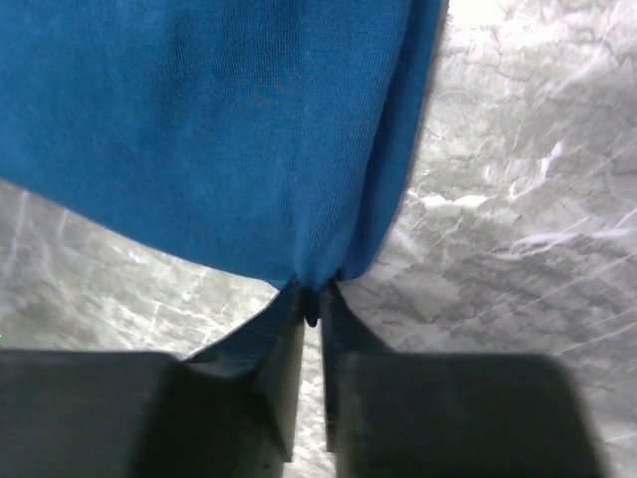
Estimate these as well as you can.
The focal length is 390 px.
In camera coordinates, the spot at pixel 477,445 has a depth of 29 mm.
The distance between the lens and the spot at pixel 149,91 is 147 mm.
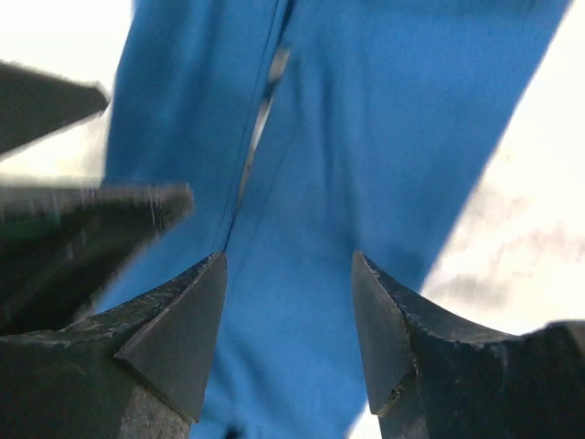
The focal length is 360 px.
In camera coordinates, the spot at pixel 536,288 has a depth of 185 mm.
The distance between the lens and the spot at pixel 456,123 is 167 mm.
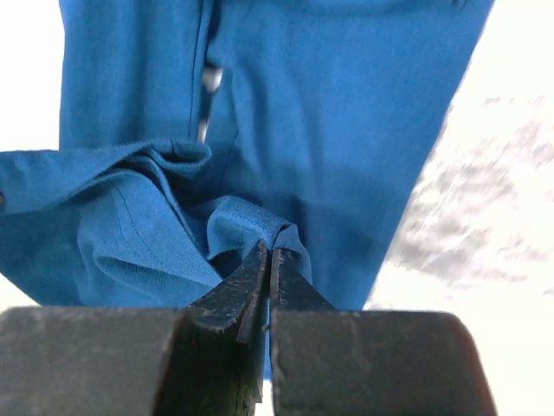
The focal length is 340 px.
In camera coordinates, the spot at pixel 369,331 has a depth of 32 mm.
The distance between the lens and the spot at pixel 358,262 is 188 mm.
